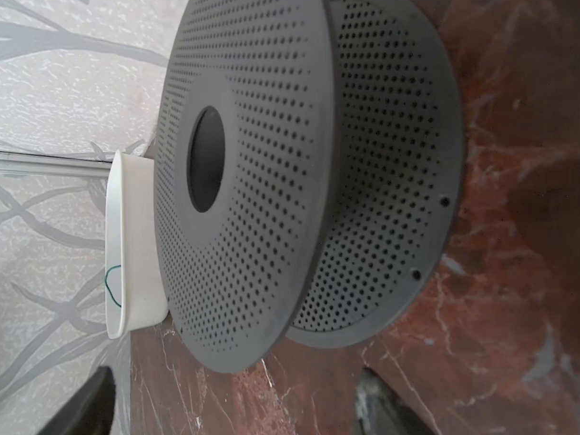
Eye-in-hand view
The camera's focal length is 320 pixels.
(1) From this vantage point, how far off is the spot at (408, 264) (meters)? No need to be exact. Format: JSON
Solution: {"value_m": 0.15}
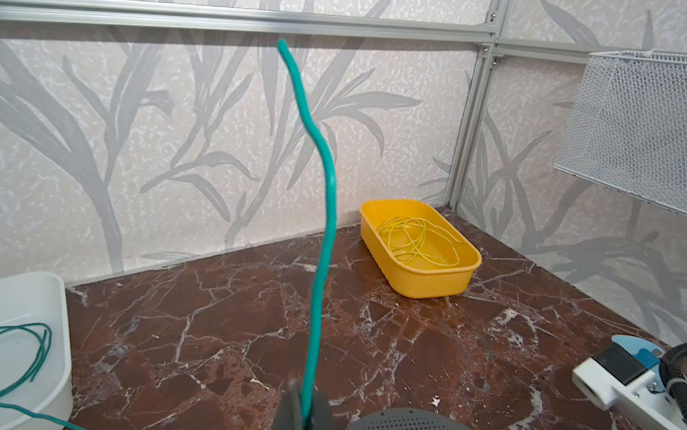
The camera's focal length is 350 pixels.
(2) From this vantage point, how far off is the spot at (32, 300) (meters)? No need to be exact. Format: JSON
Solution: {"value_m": 0.46}
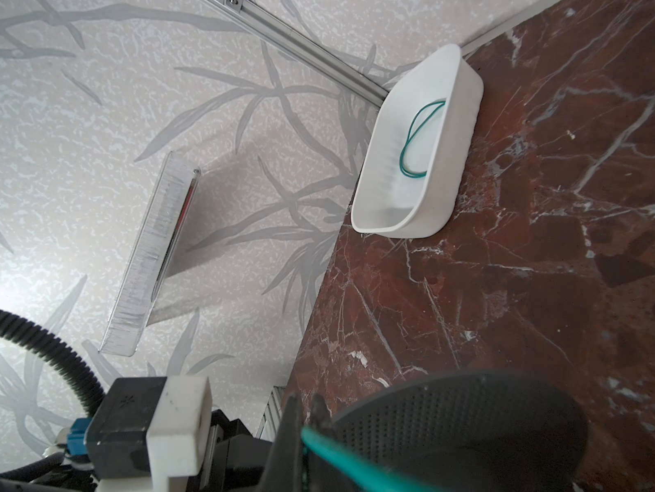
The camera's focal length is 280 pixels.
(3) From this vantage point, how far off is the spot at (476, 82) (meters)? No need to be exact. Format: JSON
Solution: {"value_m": 0.38}
